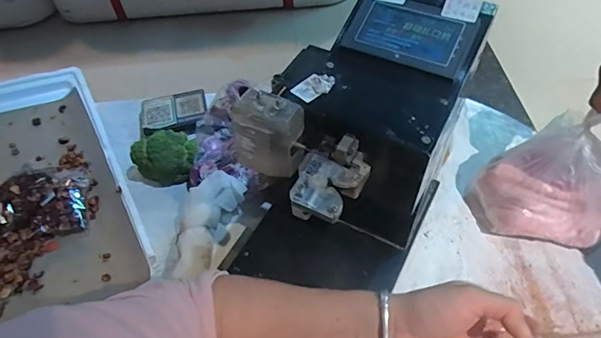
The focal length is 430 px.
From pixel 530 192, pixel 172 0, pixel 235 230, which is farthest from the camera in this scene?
pixel 172 0

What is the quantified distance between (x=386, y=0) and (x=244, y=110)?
22.0cm

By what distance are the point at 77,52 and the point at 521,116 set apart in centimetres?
230.5

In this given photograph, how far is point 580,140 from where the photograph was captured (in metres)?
0.667

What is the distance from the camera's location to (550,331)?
26.43 inches

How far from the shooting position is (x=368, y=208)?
2.297 ft

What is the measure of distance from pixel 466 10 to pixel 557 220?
42.0cm

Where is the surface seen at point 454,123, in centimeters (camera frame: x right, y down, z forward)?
(31.9, -9.5, 89.1)

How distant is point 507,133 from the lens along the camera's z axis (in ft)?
2.975

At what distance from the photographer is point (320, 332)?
37.2 centimetres

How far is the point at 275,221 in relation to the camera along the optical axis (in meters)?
0.735

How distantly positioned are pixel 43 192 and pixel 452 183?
0.754 meters

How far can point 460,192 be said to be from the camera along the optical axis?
0.840 meters

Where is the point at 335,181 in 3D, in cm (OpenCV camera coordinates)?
(3.6, 1.2, 44.2)

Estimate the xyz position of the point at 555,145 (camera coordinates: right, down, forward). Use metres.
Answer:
(0.408, -0.037, 0.692)

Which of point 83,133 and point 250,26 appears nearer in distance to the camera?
point 83,133

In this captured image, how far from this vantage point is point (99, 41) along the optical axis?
8.062 ft

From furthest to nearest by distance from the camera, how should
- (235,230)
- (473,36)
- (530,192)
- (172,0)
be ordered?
1. (172,0)
2. (235,230)
3. (530,192)
4. (473,36)

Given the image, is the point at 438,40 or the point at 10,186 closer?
the point at 438,40

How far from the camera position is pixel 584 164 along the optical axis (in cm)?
66.1

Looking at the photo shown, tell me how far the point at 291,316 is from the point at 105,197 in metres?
0.568

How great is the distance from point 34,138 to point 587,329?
3.437 ft

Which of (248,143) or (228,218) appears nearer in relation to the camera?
(248,143)
